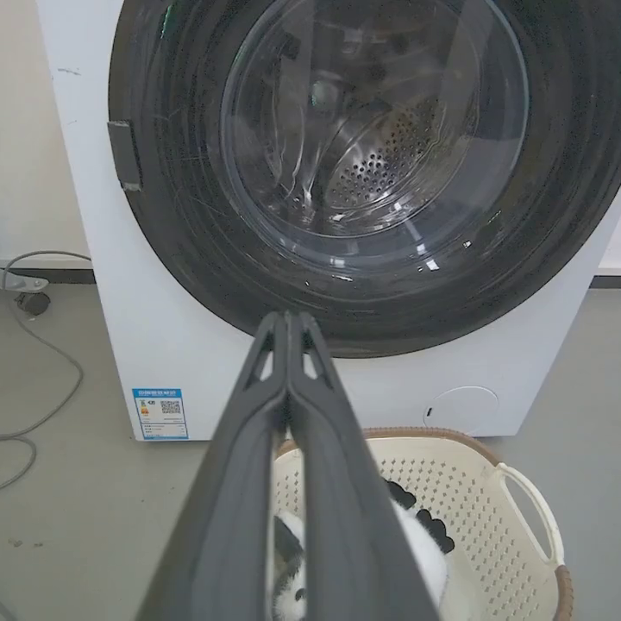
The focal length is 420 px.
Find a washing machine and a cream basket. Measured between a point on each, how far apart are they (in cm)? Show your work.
Washing machine: pixel (356, 160), depth ~ 49.5 cm
Cream basket: pixel (510, 583), depth ~ 46.1 cm
Gap across the image ~ 50.9 cm
Depth gap = 49.5 - 46.1 = 3.4 cm
Straight-line distance = sqrt(gap across the image**2 + depth gap**2) = sqrt(50.9**2 + 3.4**2) = 51.0 cm
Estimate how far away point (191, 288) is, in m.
0.48
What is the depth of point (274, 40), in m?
0.41
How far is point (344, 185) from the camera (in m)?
0.51
